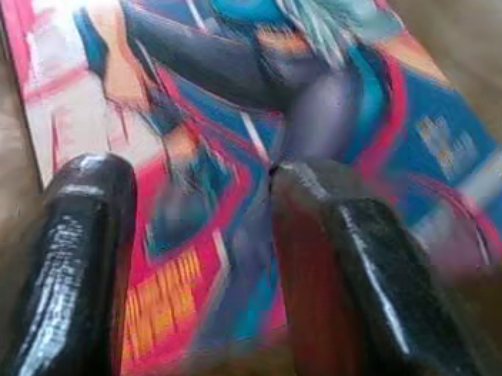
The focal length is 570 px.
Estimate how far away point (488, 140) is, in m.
0.188
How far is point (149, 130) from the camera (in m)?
0.187
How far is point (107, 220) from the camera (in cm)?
7.3
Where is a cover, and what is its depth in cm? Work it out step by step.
Pixel: (197, 32)
Opposite edges: (35, 152), (402, 27)
Apparent size = √((402 - 35)² + (152 - 27)²) = 388 px
Actual size ≈ 14.6 cm
Depth = focal length × actual size / apparent size = 570 × 14.6 / 388 = 21.4 cm
